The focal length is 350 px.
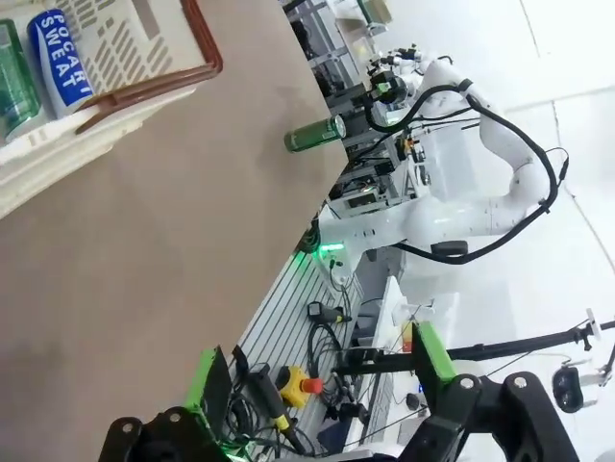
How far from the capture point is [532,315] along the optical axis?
2594 mm

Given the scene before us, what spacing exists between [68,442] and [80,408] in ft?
0.14

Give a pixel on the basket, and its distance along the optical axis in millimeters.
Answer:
(153, 87), 208 millimeters

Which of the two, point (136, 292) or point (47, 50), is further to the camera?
point (136, 292)

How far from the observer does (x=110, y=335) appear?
13.53 inches

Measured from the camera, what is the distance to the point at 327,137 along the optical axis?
0.75m

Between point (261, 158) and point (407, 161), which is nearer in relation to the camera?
point (261, 158)

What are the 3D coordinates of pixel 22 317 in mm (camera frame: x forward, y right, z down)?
(254, -281, 79)

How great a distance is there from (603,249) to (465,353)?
3104 mm

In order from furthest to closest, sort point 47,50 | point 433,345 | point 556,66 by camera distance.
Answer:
point 556,66, point 47,50, point 433,345

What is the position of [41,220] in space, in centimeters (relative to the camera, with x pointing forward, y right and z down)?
(29.2, -28.1, -1.7)

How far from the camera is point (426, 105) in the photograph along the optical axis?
945 mm

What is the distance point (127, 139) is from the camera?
0.41 metres

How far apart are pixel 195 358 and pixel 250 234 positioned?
0.803 feet

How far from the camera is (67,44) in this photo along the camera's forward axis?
27.8cm

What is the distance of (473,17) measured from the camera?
313.0cm

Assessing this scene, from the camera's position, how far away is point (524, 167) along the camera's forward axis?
78.8 centimetres

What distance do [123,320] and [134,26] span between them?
32.4 cm

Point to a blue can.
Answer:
[59, 57]
